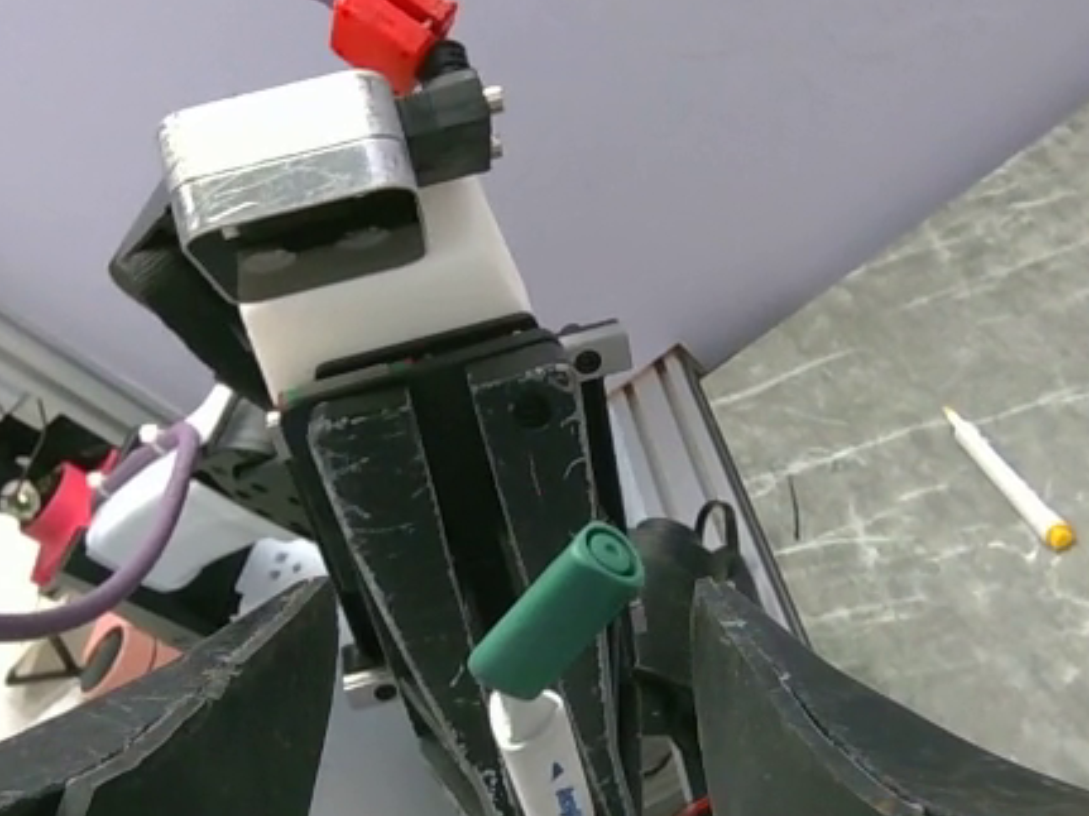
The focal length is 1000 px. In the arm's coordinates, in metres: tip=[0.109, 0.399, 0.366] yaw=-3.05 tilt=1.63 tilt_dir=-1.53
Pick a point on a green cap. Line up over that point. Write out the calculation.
Green cap: pixel (589, 584)
Going straight down, the gripper lands at: (509, 603)
Gap right in the image ≈ 0.016 m
Gap up in the image ≈ -0.004 m
Image right, in the arm's axes = (cos(yaw), sin(yaw)) = (cos(-3.05), sin(-3.05)) = (-0.996, -0.091)
Image up, in the arm's axes = (-sin(yaw), cos(yaw)) = (0.091, -0.996)
Move = gap right × image right + gap up × image up = 0.016 × (-0.996, -0.091) + (-0.004) × (0.091, -0.996) = (-0.016, 0.003) m
Goal = tip + move = (0.109, 0.399) + (-0.016, 0.003) = (0.093, 0.402) m
Length of the move = √((-0.016)² + 0.003²) = 0.016 m
Lined up before moving (within 0.02 m)? 0.016 < 0.02, so yes
